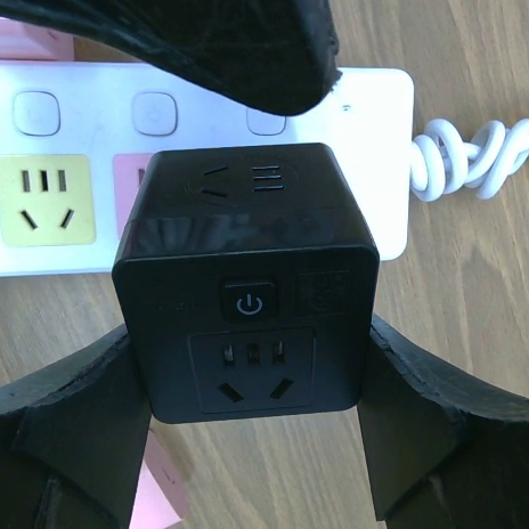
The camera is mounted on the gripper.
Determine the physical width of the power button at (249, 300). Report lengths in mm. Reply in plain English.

The real-world width of the power button at (249, 300) is close to 13 mm.

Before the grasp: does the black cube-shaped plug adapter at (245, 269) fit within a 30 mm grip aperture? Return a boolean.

false

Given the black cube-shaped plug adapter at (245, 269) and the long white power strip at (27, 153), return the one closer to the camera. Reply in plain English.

Between the black cube-shaped plug adapter at (245, 269) and the long white power strip at (27, 153), the one more in the foreground is the black cube-shaped plug adapter.

